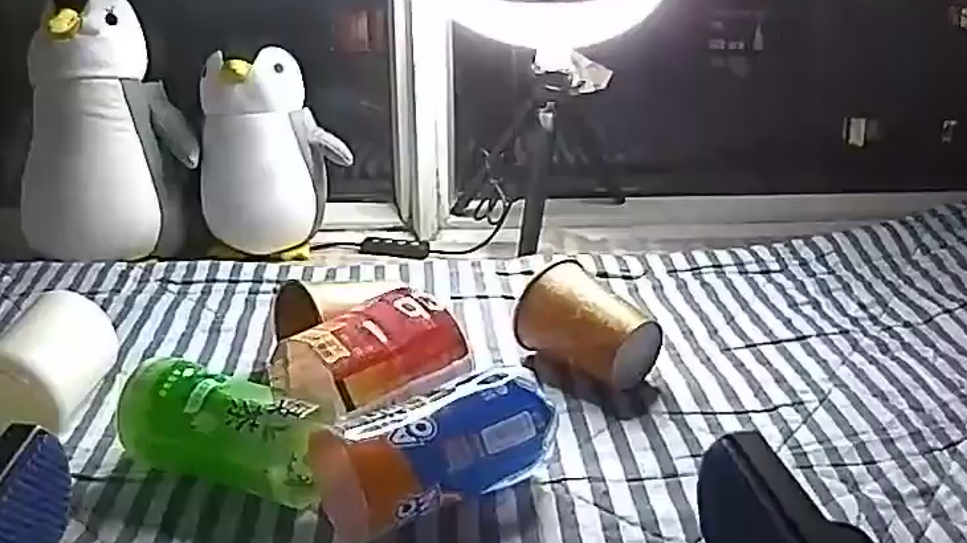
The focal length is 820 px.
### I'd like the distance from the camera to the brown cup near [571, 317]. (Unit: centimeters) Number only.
53.4

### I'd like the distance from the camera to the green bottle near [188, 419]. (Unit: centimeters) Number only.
43.4

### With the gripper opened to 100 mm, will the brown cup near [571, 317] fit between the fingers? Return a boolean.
True

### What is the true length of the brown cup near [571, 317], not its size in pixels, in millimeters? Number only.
104

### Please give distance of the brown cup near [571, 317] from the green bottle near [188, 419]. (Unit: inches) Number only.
10.1

